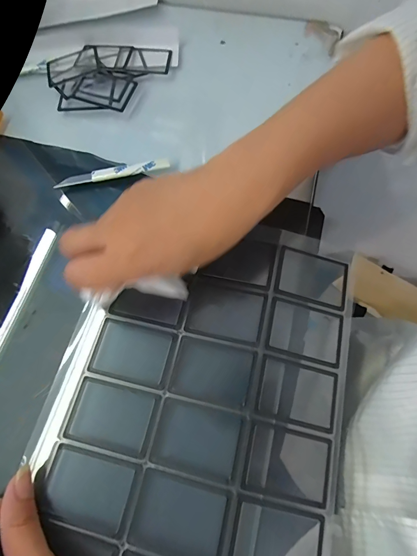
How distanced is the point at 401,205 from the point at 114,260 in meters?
0.631

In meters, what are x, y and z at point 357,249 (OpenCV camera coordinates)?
(0.374, -0.072, 0.824)

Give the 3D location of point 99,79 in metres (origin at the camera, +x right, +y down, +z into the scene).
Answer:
(-0.119, -0.218, 0.359)

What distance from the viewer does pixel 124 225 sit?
20.9 cm

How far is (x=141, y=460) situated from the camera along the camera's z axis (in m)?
0.224

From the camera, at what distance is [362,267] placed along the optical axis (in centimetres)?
86.0

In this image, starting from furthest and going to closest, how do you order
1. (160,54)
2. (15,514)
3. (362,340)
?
(362,340)
(160,54)
(15,514)

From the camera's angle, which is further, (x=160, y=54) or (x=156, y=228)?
(x=160, y=54)

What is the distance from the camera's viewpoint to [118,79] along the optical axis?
35.9 cm

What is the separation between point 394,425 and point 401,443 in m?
0.015

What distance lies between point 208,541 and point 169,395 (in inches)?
3.60

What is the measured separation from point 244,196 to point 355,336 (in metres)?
0.304

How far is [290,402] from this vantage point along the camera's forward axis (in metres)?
0.243

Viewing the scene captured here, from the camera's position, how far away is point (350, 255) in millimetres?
883

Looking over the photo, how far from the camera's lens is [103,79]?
0.359 meters

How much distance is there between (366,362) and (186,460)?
10.51 inches

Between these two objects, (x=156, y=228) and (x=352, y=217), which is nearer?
(x=156, y=228)

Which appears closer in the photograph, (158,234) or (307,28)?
(158,234)

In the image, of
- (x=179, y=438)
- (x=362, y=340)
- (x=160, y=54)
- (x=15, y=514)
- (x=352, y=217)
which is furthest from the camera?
(x=352, y=217)

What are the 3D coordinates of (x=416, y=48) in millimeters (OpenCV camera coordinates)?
(144, -159, 227)

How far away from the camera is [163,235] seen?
0.684ft

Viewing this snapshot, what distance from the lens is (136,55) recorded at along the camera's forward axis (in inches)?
14.89

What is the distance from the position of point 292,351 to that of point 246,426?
0.065m
